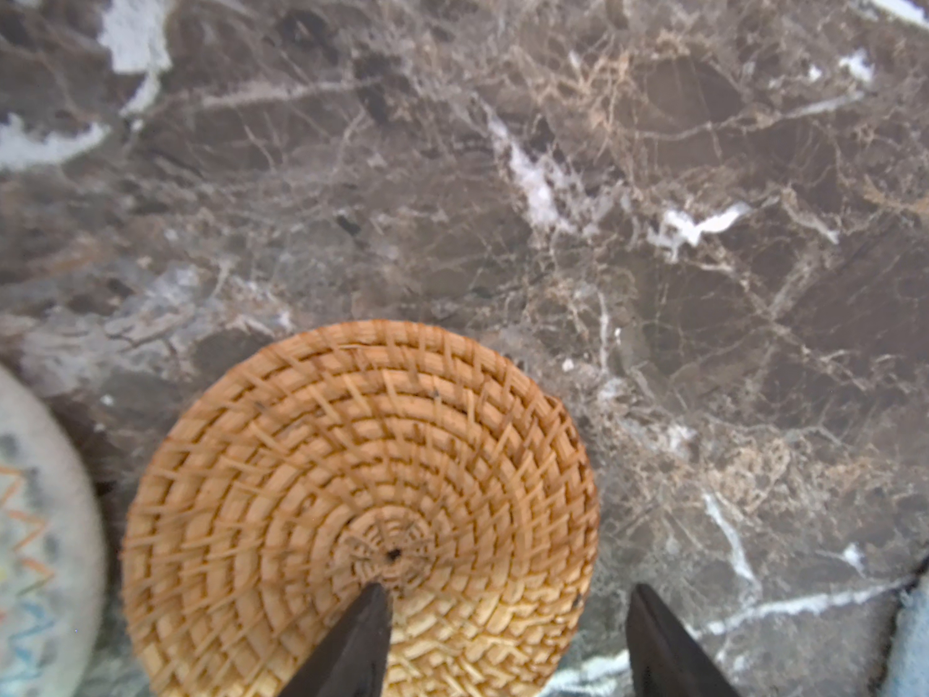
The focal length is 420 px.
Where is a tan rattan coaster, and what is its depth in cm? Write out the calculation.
Pixel: (373, 454)
Opposite edges: (126, 532), (596, 529)
Span in pixels = √((596 - 126)² + (532 - 529)²) = 470 px
True span ≈ 10.3 cm
Depth = focal length × true span / span in pixels = 420 × 10.3 / 470 = 9.2 cm
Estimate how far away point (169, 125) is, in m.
0.085
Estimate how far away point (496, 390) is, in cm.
9.6
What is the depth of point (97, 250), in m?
0.083
